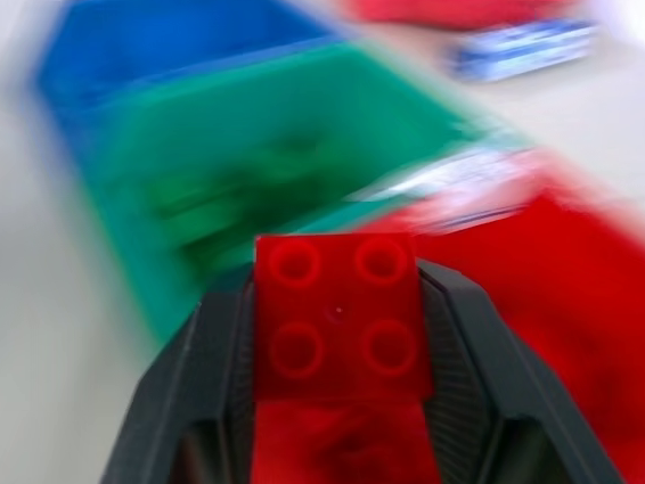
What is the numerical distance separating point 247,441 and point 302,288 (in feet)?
0.09

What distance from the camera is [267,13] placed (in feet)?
1.03

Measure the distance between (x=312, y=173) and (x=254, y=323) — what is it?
0.17 meters

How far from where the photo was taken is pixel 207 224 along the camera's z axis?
21.1 cm

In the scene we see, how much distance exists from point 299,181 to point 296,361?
0.565 ft

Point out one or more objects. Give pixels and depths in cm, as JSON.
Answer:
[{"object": "red block", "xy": [339, 317], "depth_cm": 8.1}]

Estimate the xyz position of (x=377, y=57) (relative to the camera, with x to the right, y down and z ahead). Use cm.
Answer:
(3.0, -10.2, 24.7)

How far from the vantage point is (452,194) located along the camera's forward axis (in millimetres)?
183

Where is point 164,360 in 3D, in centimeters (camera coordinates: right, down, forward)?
(-2.3, 1.7, 6.4)

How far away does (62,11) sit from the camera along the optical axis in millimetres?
255

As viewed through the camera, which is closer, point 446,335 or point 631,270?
point 446,335

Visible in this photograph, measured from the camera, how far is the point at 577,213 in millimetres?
192

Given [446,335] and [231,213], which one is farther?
[231,213]

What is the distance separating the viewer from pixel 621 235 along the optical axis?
0.18m

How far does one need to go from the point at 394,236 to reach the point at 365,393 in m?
0.03

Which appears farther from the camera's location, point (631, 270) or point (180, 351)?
point (631, 270)

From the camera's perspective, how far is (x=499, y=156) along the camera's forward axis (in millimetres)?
201

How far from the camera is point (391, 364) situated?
78 millimetres
